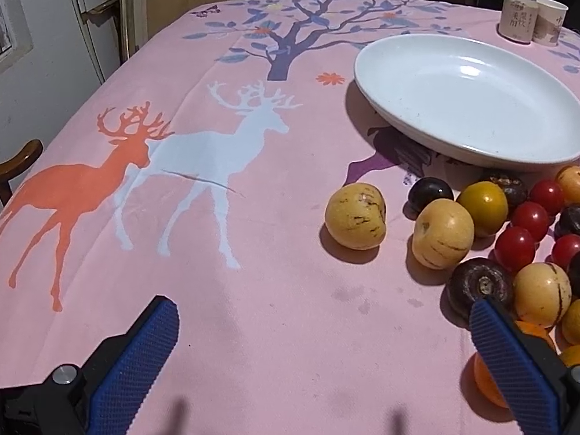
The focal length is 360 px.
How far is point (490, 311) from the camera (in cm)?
9.5
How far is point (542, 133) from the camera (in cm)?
31.2
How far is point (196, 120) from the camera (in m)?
0.33
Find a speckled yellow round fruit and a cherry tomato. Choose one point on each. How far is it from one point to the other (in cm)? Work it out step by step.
Speckled yellow round fruit: pixel (356, 212), depth ≈ 20.8 cm
Cherry tomato: pixel (530, 214), depth ≈ 21.7 cm
Gap across the image ≈ 12.3 cm
Depth gap = 21.7 − 20.8 = 0.9 cm
Distance = √(gap across the image² + depth gap²) = √(12.3² + 0.9²) = 12.3 cm
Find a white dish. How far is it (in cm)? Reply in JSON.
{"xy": [475, 102], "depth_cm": 34.8}
